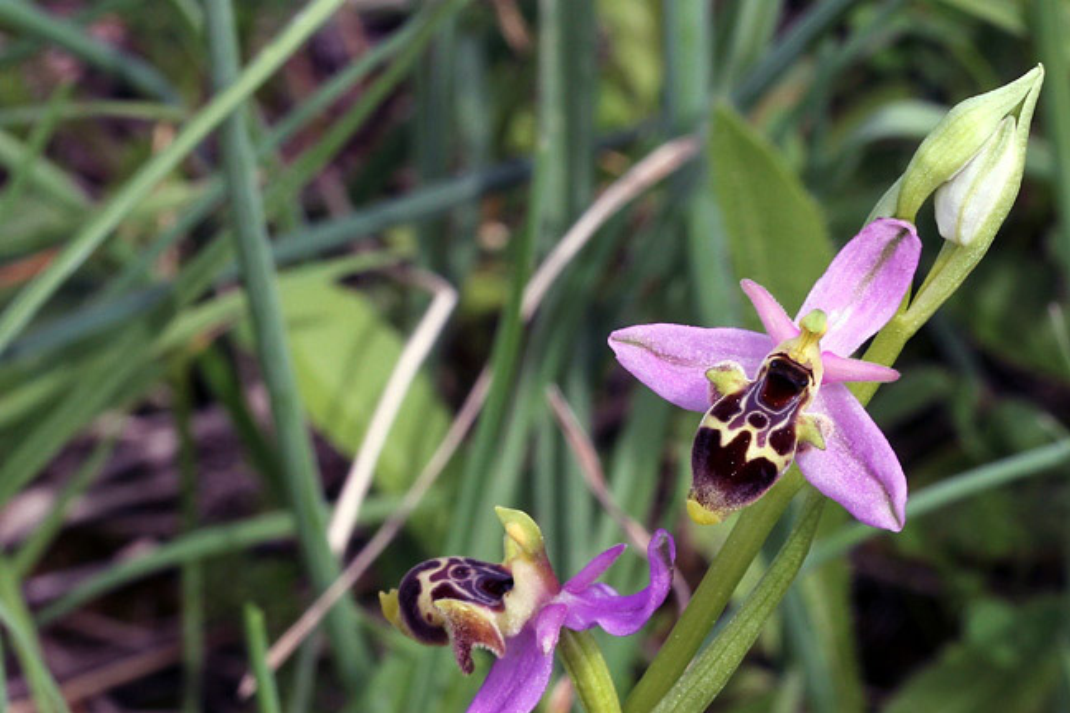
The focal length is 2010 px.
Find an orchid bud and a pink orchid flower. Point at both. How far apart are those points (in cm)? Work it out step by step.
Orchid bud: at (965, 184), depth: about 14.1 cm
Pink orchid flower: at (788, 385), depth: about 14.2 cm
Gap in the image plane: about 1.9 cm
Depth gap = 14.2 - 14.1 = 0.1 cm
Total distance = sqrt(gap in the image plane^2 + depth gap^2) = sqrt(1.9^2 + 0.1^2) = 1.9 cm
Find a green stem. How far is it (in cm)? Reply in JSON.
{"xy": [740, 557], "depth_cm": 14.0}
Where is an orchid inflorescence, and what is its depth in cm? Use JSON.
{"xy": [737, 429], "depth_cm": 13.8}
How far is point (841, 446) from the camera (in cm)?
14.1
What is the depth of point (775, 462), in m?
0.137
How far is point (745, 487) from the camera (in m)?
0.137
